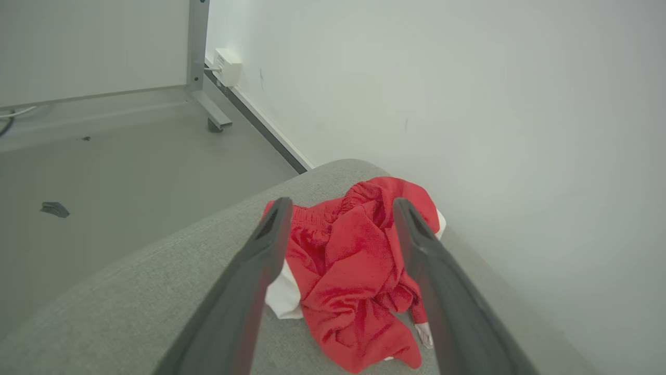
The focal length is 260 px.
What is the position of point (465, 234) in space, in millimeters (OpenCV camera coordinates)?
(287, 81, 547)

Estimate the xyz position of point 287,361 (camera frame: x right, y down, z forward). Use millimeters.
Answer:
(-37, 129, 194)

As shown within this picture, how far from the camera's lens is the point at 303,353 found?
201 millimetres

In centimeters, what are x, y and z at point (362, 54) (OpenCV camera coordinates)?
(5.9, -30.8, 53.8)

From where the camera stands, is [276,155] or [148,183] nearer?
[148,183]

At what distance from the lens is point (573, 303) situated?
471mm

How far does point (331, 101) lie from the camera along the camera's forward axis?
0.621 m

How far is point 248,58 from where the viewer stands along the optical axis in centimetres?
72.7

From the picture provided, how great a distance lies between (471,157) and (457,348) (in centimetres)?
50.5

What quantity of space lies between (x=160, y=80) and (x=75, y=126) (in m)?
0.234

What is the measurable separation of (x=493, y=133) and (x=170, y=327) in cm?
53.9

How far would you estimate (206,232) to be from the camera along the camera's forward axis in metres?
0.245

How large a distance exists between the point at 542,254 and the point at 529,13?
1.386ft

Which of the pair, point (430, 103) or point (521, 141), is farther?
point (430, 103)

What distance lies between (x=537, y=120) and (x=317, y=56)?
47.6cm

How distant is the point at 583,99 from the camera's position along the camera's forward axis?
36.9cm

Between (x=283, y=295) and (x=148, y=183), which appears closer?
(x=283, y=295)

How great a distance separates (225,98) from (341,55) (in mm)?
458

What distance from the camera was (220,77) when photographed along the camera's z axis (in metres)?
0.769

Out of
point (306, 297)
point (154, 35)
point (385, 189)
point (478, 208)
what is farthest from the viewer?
point (154, 35)

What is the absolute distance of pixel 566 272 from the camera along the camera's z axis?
1.512 feet

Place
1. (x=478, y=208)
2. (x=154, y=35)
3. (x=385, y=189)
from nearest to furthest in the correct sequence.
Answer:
(x=385, y=189) < (x=478, y=208) < (x=154, y=35)

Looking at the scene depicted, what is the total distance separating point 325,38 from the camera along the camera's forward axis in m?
0.571
